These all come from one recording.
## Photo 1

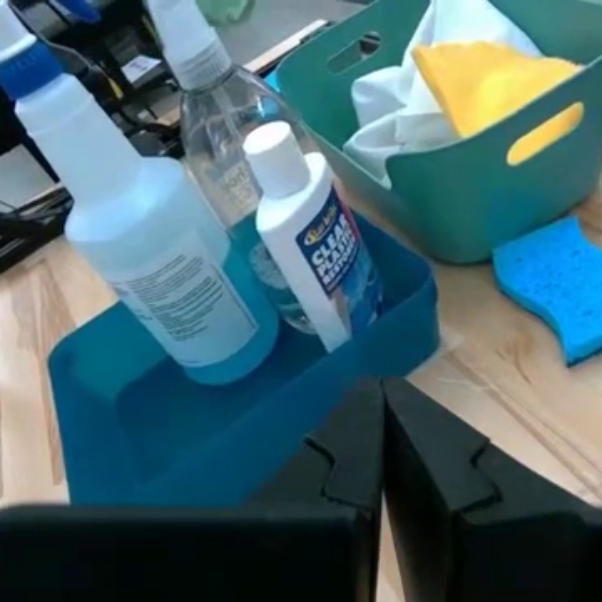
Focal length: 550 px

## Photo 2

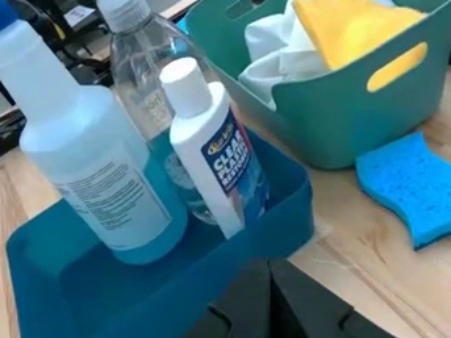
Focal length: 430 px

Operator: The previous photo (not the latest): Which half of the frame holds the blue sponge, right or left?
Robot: right
